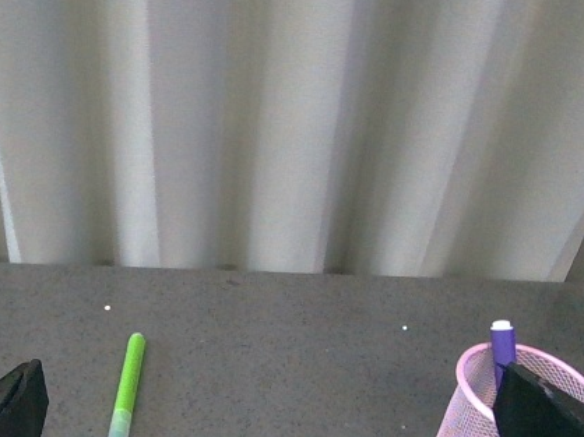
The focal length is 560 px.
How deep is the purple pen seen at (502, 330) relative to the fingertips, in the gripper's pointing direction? 23.8 cm
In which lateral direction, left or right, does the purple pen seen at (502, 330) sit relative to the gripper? right
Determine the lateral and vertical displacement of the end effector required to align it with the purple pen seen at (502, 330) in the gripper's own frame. 19.4 cm to the right / 16.4 cm down
